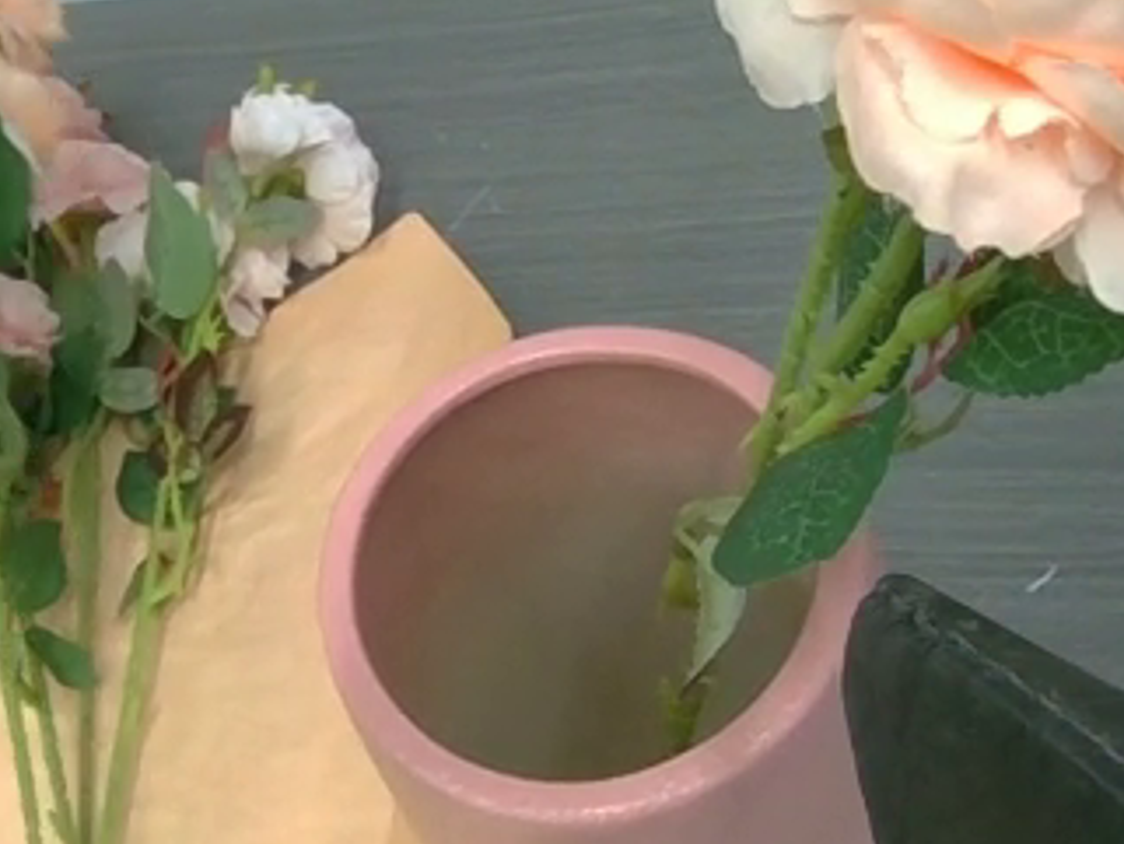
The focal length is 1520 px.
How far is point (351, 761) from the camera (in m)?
0.524
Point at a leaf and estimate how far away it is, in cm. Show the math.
Pixel: (800, 513)
Endpoints: (711, 560), (891, 459)
Size in pixels = √((891 - 711)² + (560 - 459)²) = 206 px
Physical size ≈ 2.9 cm
Distance = focal length · physical size / size in pixels = 1520 · 2.9 / 206 = 21.4 cm
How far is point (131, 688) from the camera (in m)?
0.555
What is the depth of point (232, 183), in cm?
60.1
